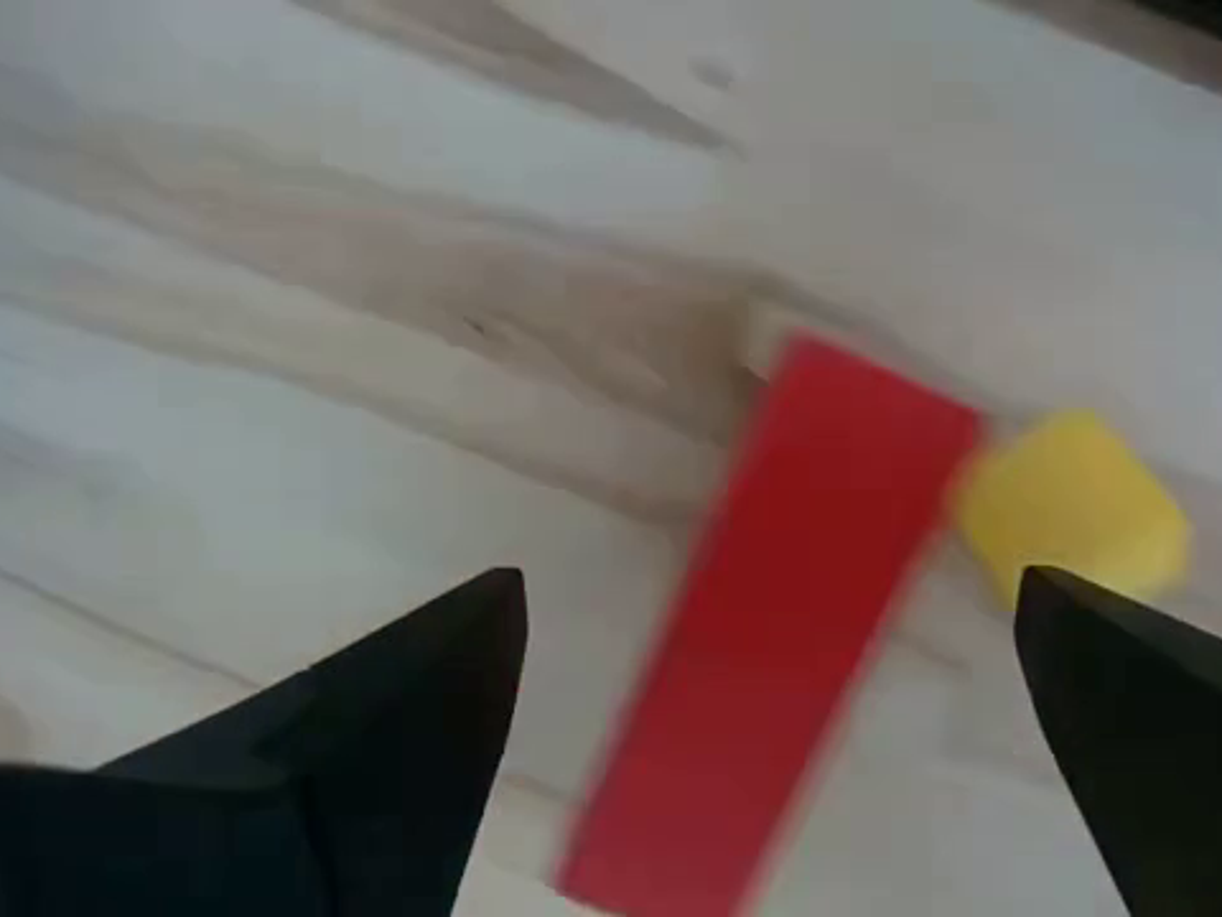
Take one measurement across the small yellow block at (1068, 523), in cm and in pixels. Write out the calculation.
Real size ≈ 3.4 cm
Endpoints: (986, 571), (1154, 475)
Size in the image = √((1154 - 986)² + (571 - 475)²) = 193 px
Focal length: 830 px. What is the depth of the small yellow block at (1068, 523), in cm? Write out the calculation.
Distance from the camera = focal length · real size / size in the image = 830 · 3.4 / 193 = 14.6 cm
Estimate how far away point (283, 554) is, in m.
0.16
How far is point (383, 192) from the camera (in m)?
0.15
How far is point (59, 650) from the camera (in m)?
0.17
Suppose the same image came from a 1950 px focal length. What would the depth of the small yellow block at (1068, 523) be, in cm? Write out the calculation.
Distance from the camera = focal length · real size / size in the image = 1950 · 3.4 / 193 = 34.4 cm
